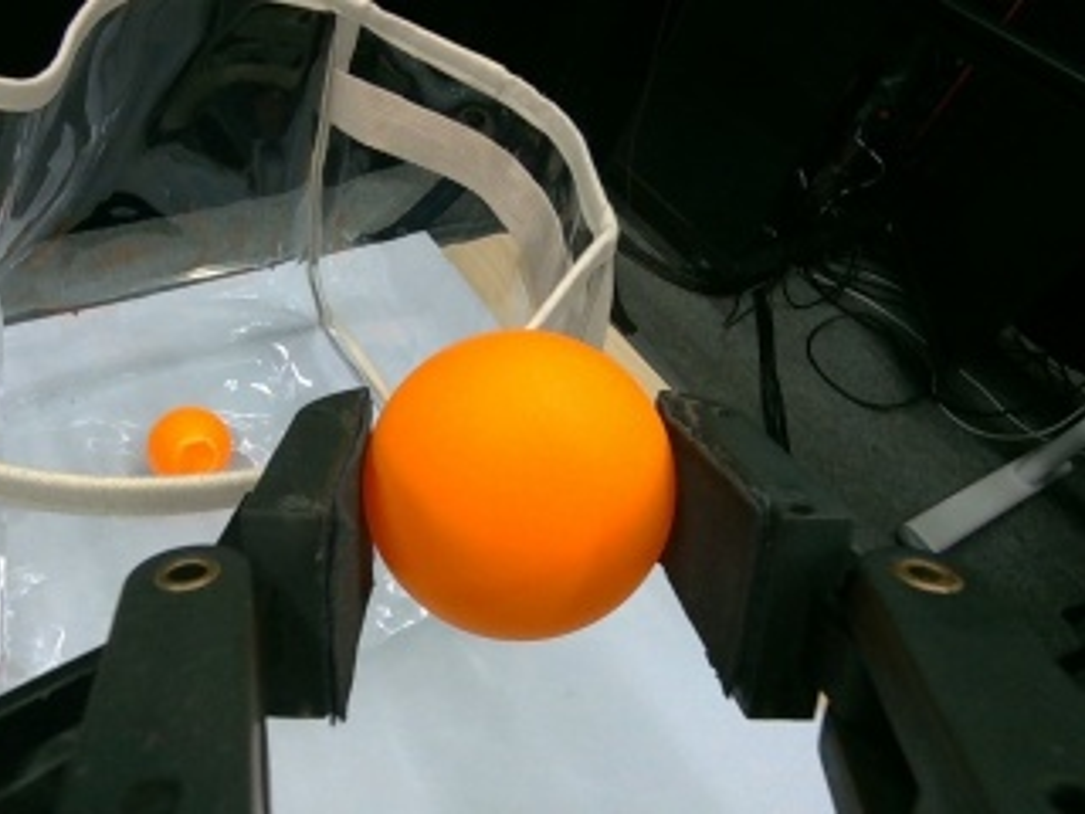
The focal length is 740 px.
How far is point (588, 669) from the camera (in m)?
0.355
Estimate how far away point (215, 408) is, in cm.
41.1
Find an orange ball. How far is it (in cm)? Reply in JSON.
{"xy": [188, 446], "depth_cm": 35.3}
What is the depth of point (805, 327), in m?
1.622
